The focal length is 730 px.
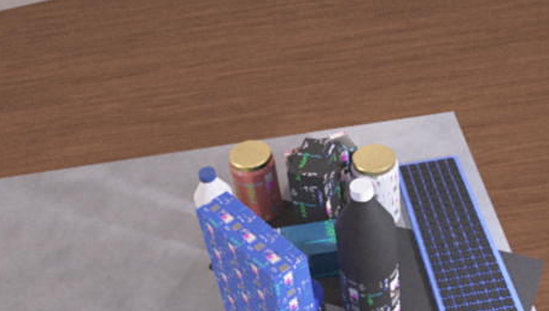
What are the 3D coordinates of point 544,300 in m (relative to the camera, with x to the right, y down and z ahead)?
(0.800, 0.431, 2.114)

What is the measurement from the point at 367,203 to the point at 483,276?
34.0 centimetres

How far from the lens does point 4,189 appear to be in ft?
5.24

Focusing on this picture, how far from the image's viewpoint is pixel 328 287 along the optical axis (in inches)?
49.41

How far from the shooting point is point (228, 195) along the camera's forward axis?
1.04 m

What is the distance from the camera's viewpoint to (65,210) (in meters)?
1.52

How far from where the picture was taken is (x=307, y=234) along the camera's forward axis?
126.7cm

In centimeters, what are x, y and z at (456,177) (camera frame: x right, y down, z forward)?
(35.3, 4.3, 139.4)

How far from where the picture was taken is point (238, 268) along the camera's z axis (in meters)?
1.00

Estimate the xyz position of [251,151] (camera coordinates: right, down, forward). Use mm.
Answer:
(-42, -7, 1344)

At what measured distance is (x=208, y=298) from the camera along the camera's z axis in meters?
1.28

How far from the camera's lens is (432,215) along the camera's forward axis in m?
1.33

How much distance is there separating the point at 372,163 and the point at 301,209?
153mm

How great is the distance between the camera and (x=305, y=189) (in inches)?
49.77
